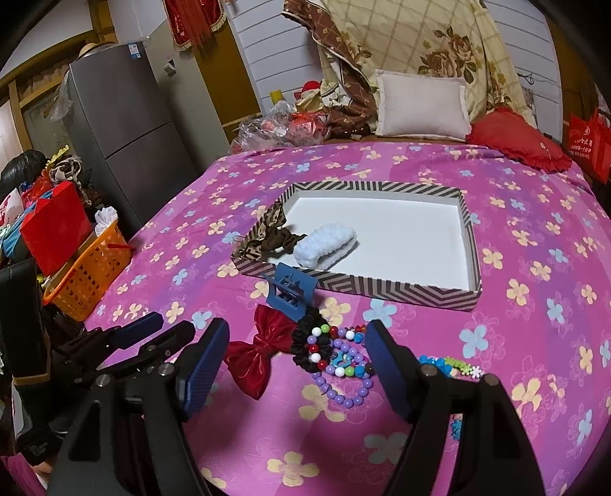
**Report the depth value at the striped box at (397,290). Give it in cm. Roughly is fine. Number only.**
23

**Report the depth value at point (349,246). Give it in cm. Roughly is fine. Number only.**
32

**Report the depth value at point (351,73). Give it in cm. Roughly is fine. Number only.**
75

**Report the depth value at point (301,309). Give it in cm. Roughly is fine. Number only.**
26

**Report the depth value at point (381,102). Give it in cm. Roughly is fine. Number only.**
79

